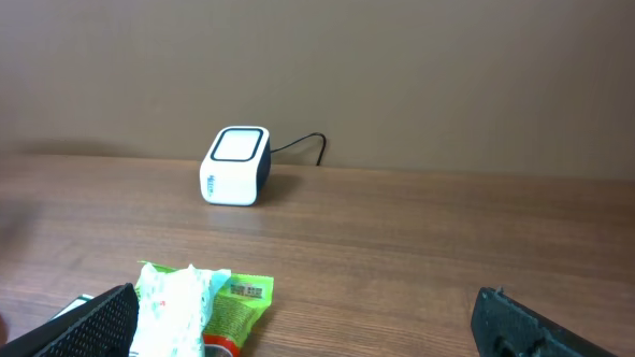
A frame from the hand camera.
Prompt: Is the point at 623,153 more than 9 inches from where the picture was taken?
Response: yes

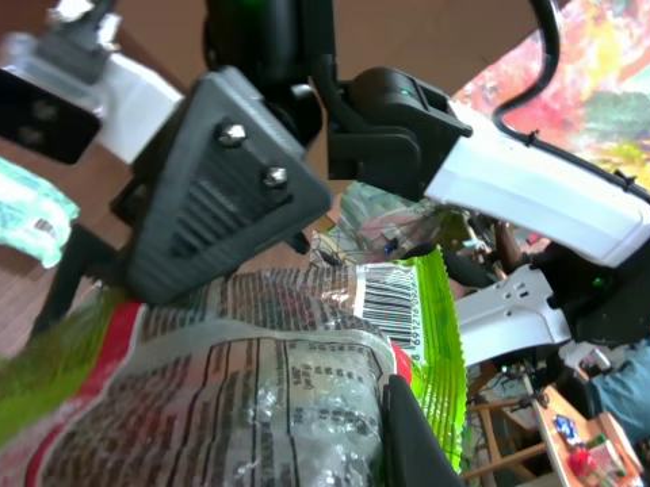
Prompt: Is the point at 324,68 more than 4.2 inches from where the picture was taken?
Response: yes

